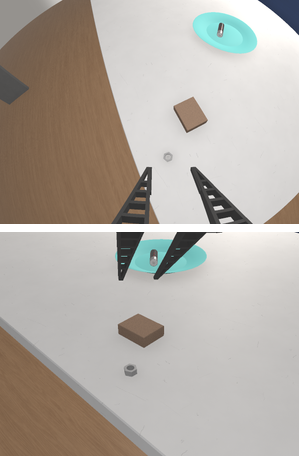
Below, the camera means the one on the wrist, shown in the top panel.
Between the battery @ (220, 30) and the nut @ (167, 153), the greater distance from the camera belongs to the battery.
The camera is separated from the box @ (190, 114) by 0.327 meters.
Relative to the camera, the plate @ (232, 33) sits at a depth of 0.431 meters.
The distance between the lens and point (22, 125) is 1.306 meters.
